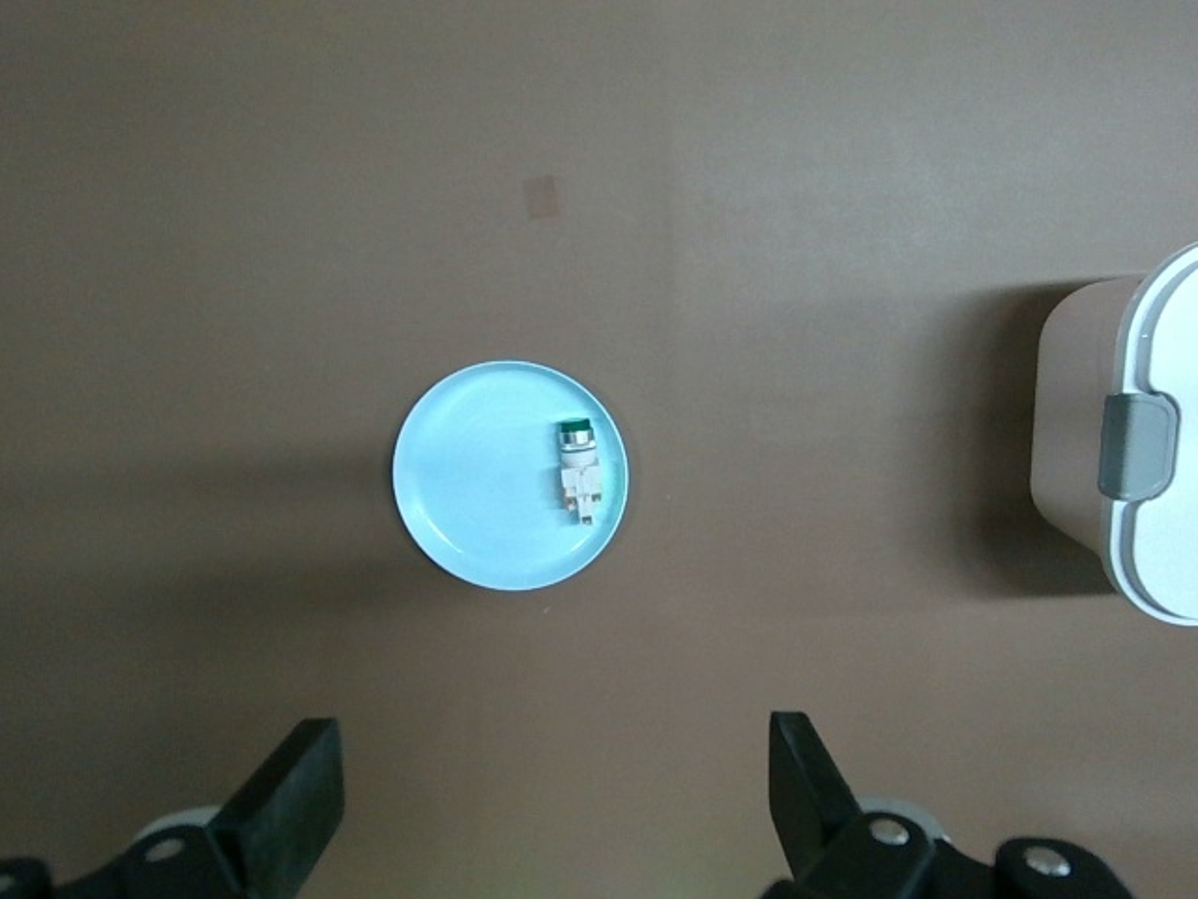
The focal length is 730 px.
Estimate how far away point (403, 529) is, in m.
0.591
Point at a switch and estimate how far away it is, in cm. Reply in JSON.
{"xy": [577, 471], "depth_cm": 54.8}
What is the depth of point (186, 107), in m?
0.531
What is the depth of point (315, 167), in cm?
53.9
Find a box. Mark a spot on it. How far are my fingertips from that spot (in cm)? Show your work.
Where the fingertips would meet: pixel (559, 732), depth ≈ 16.4 cm
Box: pixel (1152, 450), depth ≈ 42.3 cm
Ahead = object depth − fingertip depth = 42.3 − 16.4 = 25.9 cm
Right of the fingertips ≈ 33.2 cm
Down from the fingertips ≈ -6.6 cm
Distance = √(ahead² + right² + down²) = √(25.9² + 33.2² + (-6.6)²) = 42.6 cm
